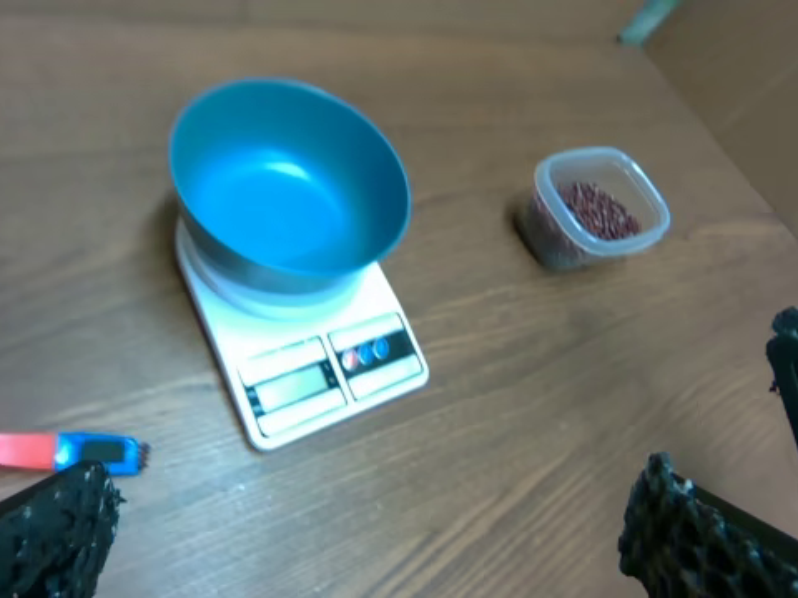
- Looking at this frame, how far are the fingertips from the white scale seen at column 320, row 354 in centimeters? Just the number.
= 31.1
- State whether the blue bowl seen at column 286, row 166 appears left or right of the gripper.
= left
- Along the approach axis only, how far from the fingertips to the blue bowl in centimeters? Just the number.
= 37.5
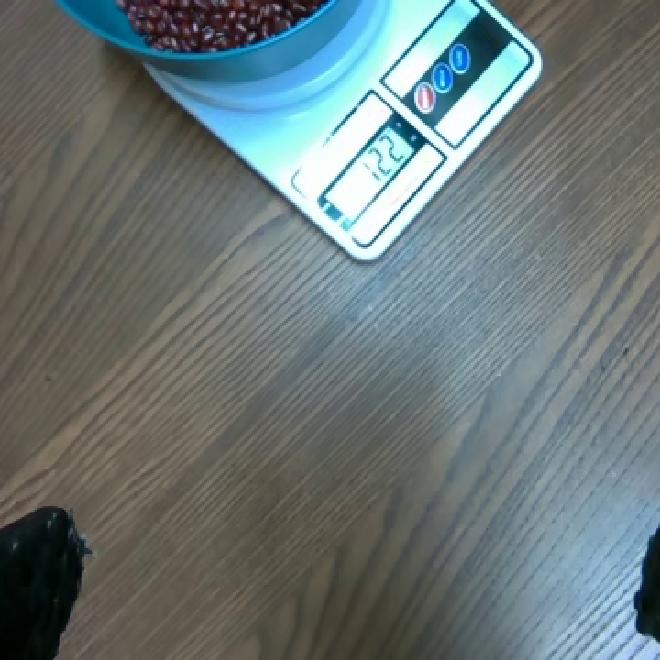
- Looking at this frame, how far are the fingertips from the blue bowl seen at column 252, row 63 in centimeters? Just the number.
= 23.1
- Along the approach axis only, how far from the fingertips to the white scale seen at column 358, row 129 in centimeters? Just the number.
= 26.4
